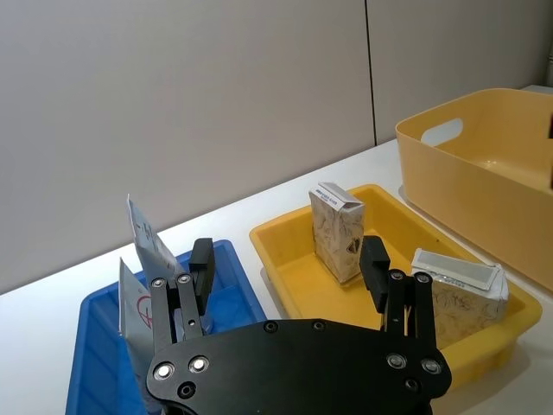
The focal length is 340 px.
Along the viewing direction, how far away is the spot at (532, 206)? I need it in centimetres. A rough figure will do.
Measured from the camera, the spot at (532, 206) is 32 centimetres away.

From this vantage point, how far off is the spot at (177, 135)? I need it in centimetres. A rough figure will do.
Relative to the camera, the spot at (177, 135) sits at a depth of 53 centimetres.

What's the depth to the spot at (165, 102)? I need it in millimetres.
From the viewpoint of this photo, the spot at (165, 102) is 501 millimetres away.

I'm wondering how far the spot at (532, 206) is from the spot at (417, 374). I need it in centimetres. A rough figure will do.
The actual distance between the spot at (417, 374) and the spot at (532, 206) is close to 29 centimetres.

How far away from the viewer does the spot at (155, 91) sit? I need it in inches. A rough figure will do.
The camera sees the spot at (155, 91) at a depth of 19 inches.

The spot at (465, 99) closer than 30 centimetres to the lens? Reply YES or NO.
NO.

